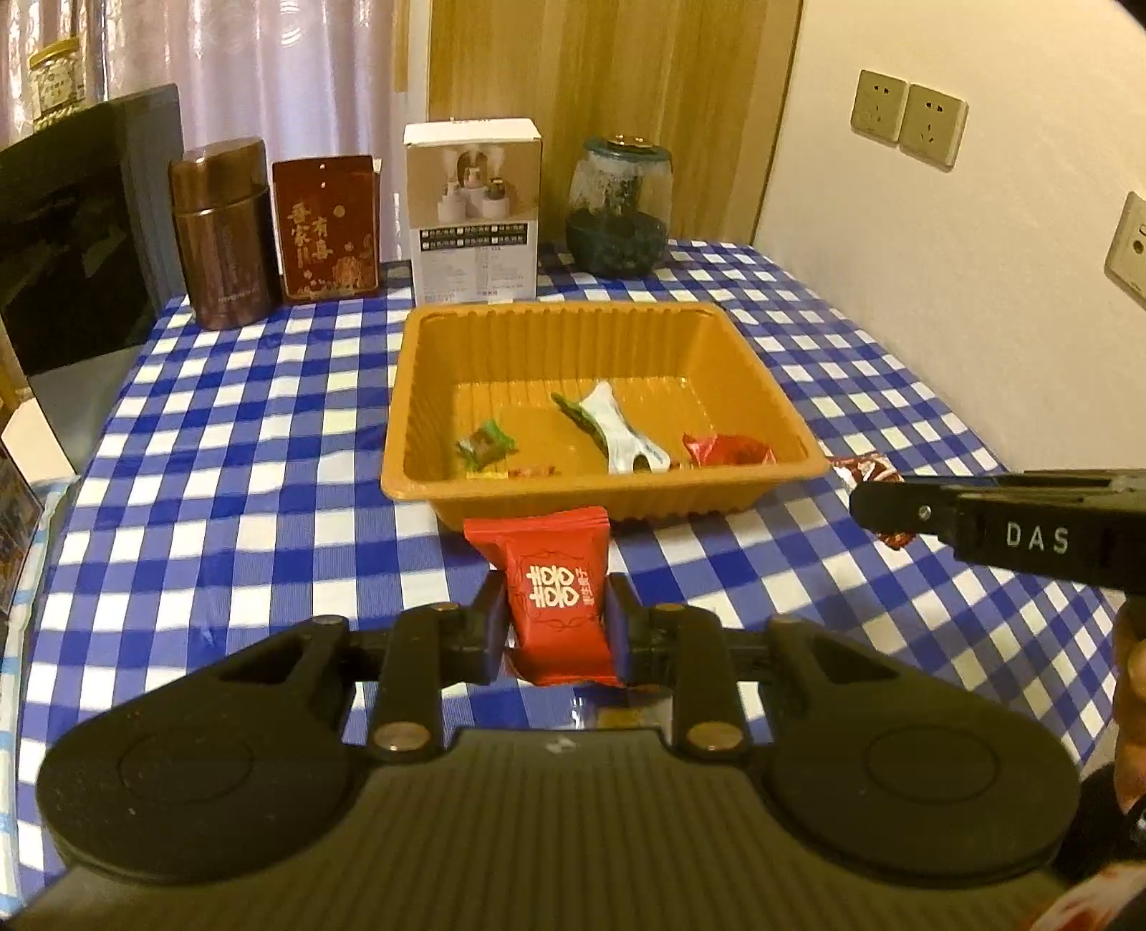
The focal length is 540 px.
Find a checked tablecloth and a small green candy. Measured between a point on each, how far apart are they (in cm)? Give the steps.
Checked tablecloth: at (251, 443), depth: about 37.2 cm
Small green candy: at (491, 443), depth: about 38.1 cm
Gap in the image plane: about 19.4 cm
Depth gap = 38.1 - 37.2 = 0.9 cm
Distance = sqrt(gap in the image plane^2 + depth gap^2) = sqrt(19.4^2 + 0.9^2) = 19.4 cm
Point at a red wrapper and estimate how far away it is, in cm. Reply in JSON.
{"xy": [728, 450], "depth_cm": 35.0}
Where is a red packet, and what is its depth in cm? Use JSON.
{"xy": [556, 588], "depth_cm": 14.1}
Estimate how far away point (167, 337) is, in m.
0.473
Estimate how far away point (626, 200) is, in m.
0.549
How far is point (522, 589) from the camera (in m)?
0.139
